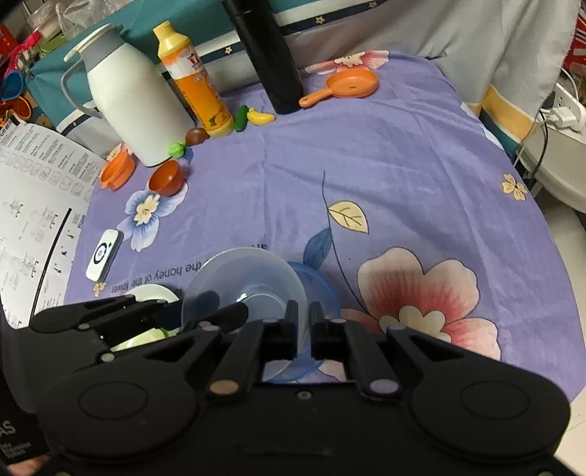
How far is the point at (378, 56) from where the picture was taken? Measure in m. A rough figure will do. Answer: 0.43
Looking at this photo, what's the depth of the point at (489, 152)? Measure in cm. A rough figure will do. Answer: 28
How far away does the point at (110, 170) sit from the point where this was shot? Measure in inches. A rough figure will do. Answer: 20
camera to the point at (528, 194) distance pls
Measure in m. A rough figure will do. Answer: 0.24
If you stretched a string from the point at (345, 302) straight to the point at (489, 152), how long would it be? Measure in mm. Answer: 274
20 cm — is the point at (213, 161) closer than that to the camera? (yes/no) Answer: no
